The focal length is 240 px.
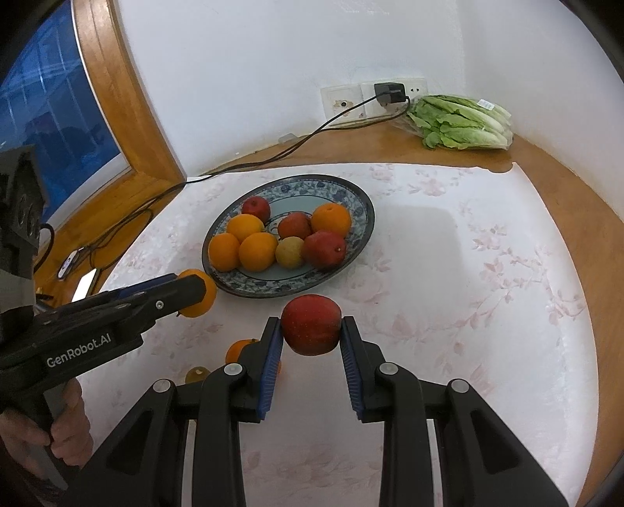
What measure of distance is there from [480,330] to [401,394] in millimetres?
113

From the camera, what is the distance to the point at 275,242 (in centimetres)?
20.7

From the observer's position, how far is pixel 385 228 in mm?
222

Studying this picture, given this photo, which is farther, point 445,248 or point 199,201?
point 199,201

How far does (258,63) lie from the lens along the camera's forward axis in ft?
1.090

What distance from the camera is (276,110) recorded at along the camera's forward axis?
0.412 metres

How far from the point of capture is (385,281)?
183 millimetres

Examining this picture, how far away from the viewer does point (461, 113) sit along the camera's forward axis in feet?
0.944

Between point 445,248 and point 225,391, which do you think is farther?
point 445,248

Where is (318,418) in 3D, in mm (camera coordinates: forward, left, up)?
(127, -4, -96)

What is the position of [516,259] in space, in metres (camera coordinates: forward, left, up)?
(0.156, -0.180, 0.003)

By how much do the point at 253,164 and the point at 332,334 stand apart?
0.384 meters

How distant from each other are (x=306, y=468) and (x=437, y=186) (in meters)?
0.299

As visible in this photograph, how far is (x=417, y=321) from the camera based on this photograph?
15.4 cm

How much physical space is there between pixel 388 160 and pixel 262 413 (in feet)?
1.149

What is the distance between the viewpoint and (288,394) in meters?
0.141

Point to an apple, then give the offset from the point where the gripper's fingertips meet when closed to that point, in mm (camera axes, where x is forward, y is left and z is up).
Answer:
[311,325], offset (-22, 2, 8)

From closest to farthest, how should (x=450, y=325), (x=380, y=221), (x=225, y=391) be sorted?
(x=225, y=391), (x=450, y=325), (x=380, y=221)
